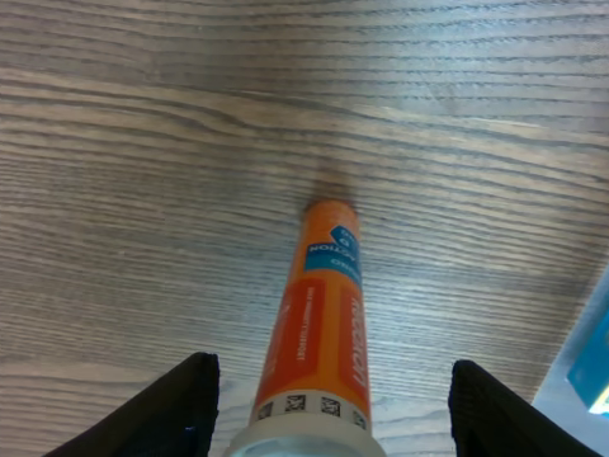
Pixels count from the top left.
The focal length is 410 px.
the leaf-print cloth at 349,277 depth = not in this picture
tube position in the image = 321,316
